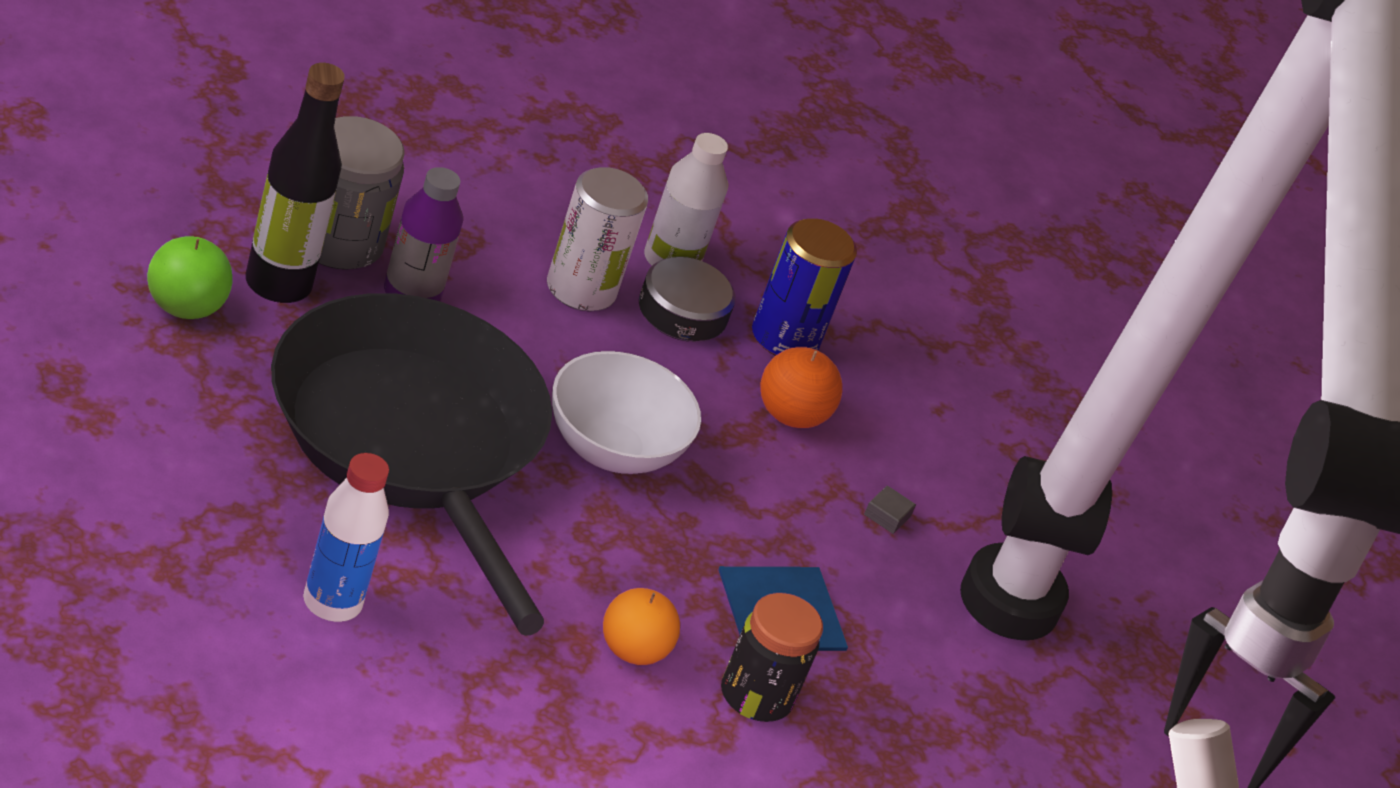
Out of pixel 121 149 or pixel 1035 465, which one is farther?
pixel 121 149

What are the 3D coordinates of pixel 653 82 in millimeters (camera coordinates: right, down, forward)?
(-47, -314, 2982)

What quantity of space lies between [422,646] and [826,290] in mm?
548

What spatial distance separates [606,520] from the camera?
8.203 feet

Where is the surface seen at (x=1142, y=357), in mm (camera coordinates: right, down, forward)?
(342, -28, 2287)

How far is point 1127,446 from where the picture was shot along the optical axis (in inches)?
93.75

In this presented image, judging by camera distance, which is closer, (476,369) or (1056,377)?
(476,369)

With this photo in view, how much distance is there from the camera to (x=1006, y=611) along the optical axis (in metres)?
2.504

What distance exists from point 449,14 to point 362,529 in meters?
0.856

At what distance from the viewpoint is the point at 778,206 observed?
2.887m

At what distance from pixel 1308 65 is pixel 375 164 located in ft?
2.908

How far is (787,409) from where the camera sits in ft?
8.579

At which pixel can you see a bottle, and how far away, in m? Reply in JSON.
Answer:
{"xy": [349, 541], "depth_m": 2.275}

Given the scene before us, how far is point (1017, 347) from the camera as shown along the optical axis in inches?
111.22

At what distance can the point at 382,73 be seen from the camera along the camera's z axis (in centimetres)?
287.2

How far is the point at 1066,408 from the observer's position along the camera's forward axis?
9.111 ft

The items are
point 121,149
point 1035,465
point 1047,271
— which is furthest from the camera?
point 1047,271

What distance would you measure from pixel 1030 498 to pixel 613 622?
36.4 cm
